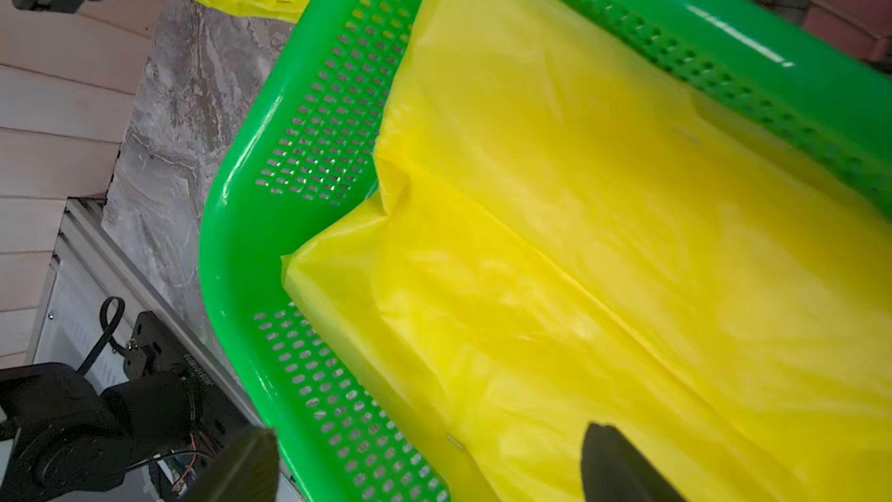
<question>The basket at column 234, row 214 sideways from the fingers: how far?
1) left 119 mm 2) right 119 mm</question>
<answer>1</answer>
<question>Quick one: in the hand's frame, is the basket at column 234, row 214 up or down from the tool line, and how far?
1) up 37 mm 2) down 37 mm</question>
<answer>2</answer>
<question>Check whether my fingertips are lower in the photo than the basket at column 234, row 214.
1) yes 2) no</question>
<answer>1</answer>
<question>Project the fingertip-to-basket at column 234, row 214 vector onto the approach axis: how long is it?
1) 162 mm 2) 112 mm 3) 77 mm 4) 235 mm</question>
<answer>1</answer>
